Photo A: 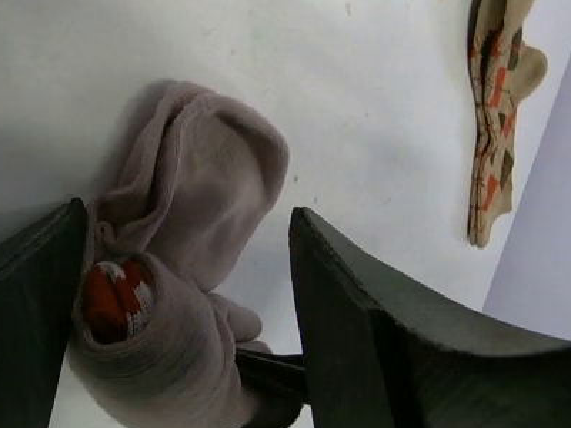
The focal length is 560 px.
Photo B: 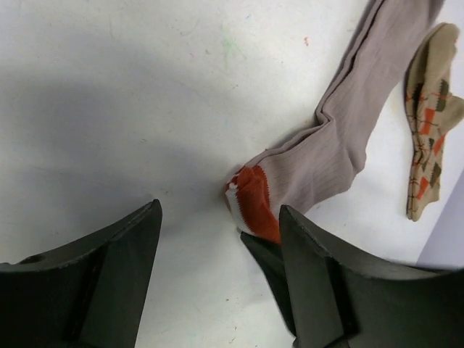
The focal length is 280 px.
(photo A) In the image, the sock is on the left.
